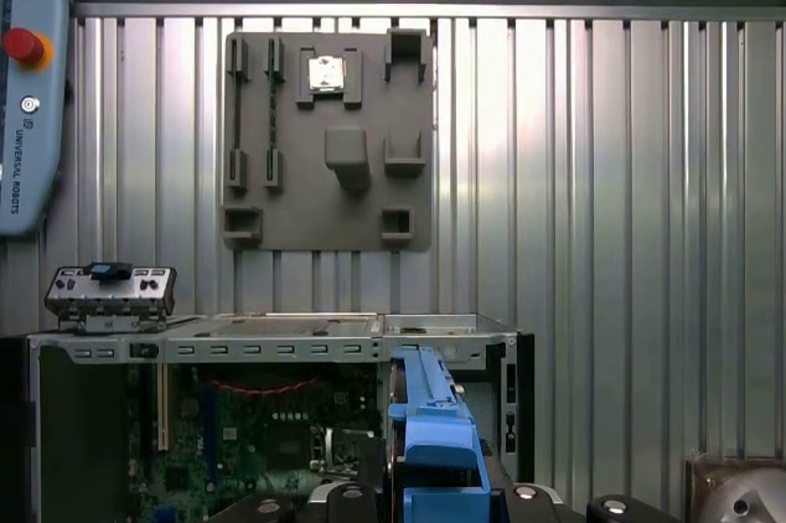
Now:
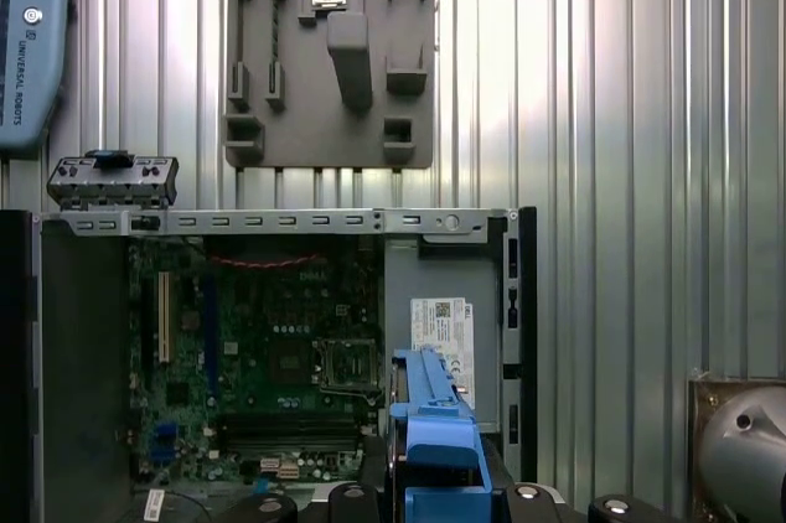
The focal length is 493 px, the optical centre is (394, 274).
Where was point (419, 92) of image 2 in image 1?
[417, 174]
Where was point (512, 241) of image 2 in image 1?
[510, 366]
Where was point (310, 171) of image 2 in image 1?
[308, 254]
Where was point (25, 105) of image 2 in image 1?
[22, 194]
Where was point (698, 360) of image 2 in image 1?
[696, 440]
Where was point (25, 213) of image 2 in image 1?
[23, 341]
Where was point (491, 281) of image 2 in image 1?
[489, 403]
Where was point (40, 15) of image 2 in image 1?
[37, 103]
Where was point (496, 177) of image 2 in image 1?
[494, 259]
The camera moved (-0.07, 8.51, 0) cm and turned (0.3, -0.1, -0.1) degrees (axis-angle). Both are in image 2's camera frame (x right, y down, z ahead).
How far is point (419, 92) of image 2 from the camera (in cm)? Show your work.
In image 1: (417, 174)
Lens distortion: small
Corrected for the turn = (417, 174) rotated by (-0.3, 0.1, 0.1) degrees = (418, 177)
Disparity in y = 177 - 92 = 85 px
Pixels from centre = 177 - 274 = -97 px
Depth = (focal length * move down - pixels from centre * move ahead) / disparity = (493 * 8.51 - (-97) * 0) / 85 = (4195.43 - 0) / 85 = 4195.43 / 85 = 49.4 cm
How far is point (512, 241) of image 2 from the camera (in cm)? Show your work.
In image 1: (510, 366)
Lens distortion: small
Corrected for the turn = (510, 366) rotated by (-0.3, 0.1, 0.1) degrees = (511, 369)
Disparity in y = 369 - 241 = 128 px
Pixels from centre = 369 - 274 = 95 px
Depth = (focal length * move down - pixels from centre * move ahead) / disparity = (493 * 8.51 - 95 * 0) / 128 = (4195.43 - 0) / 128 = 4195.43 / 128 = 32.8 cm
